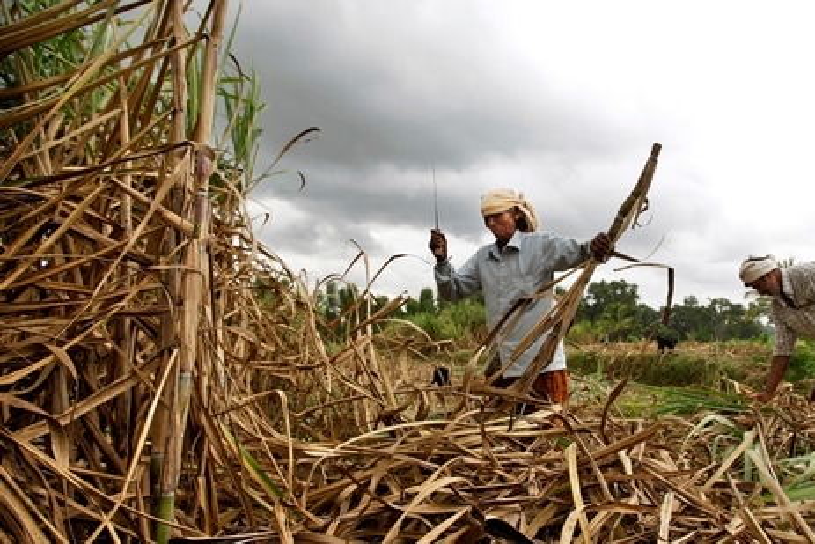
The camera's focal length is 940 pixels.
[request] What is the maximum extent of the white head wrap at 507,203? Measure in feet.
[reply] Around 0.9 ft, longest side.
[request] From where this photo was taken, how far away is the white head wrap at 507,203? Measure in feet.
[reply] 13.7 ft.
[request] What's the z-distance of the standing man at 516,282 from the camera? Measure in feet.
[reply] The depth is 13.8 ft.
